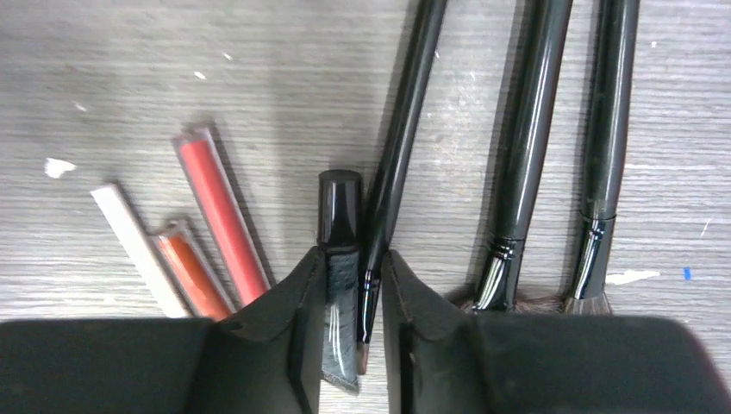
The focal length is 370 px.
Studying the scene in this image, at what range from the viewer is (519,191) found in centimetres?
13.2

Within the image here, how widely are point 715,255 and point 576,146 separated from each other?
0.086m

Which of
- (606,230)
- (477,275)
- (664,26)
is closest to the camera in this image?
(664,26)

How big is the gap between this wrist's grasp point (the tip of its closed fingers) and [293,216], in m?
0.029

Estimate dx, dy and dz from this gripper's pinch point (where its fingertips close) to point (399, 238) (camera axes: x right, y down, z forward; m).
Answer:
(0.019, -0.007, 0.003)

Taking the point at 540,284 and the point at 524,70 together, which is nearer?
the point at 524,70

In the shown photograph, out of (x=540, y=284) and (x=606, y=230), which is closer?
(x=606, y=230)

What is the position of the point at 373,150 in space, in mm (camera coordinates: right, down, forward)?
(5, -22, 136)

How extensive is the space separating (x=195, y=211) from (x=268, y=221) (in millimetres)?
29

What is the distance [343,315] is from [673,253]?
14.2 cm

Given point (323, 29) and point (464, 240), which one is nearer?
point (323, 29)

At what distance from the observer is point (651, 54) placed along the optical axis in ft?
0.399

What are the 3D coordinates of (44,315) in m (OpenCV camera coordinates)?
(-0.146, 0.048, 0.170)

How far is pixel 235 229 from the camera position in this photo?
144 mm

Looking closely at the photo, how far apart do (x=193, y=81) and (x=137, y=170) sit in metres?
0.042

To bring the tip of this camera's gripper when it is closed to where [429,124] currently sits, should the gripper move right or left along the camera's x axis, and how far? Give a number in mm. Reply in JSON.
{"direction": "right", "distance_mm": 27}

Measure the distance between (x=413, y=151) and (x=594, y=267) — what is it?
0.086m

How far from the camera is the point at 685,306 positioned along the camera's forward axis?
169mm

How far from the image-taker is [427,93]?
12.7cm

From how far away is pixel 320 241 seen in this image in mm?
136

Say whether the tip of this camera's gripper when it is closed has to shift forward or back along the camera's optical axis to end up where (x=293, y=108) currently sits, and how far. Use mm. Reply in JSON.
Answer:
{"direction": "back", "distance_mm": 20}

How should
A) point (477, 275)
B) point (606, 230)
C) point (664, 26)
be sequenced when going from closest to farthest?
point (664, 26)
point (606, 230)
point (477, 275)

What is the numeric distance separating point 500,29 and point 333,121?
0.062 meters

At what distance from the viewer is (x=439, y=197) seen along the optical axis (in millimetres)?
144

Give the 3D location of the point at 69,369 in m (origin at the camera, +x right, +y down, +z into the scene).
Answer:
(-0.025, 0.013, 0.031)

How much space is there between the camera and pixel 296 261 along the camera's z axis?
157mm

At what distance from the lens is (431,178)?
141 mm
